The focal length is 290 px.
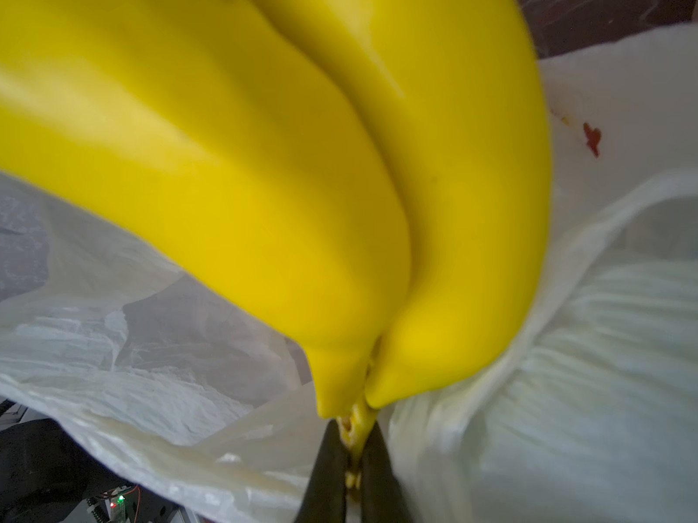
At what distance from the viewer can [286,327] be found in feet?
0.221

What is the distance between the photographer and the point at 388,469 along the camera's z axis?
0.231ft

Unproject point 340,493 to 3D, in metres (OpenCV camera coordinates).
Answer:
(-0.002, 0.048, 0.065)

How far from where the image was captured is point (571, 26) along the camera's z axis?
27.1 cm

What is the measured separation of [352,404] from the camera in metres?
0.082

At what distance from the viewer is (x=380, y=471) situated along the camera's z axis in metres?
0.070

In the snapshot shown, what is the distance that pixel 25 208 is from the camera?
441mm

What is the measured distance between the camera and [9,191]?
0.422 metres

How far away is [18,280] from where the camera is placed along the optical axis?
0.478m
